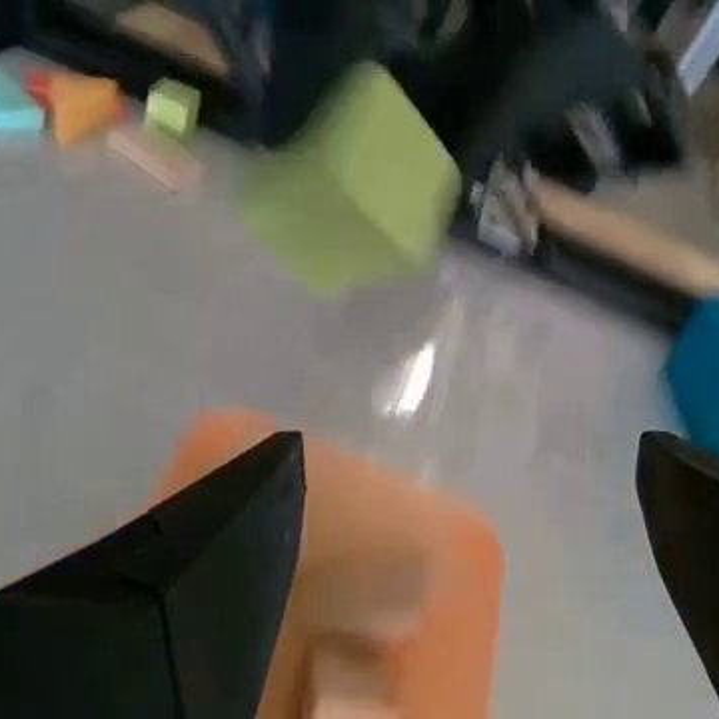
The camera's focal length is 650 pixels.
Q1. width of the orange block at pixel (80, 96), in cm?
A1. Approx. 4.6 centimeters

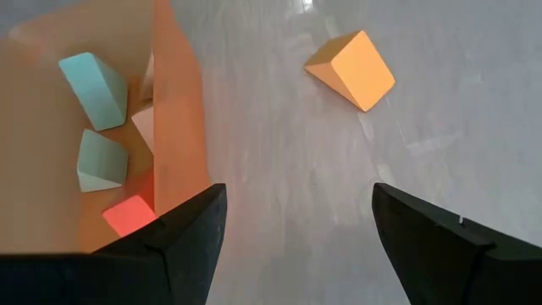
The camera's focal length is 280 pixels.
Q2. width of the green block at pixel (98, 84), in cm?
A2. Approx. 3.7 centimeters

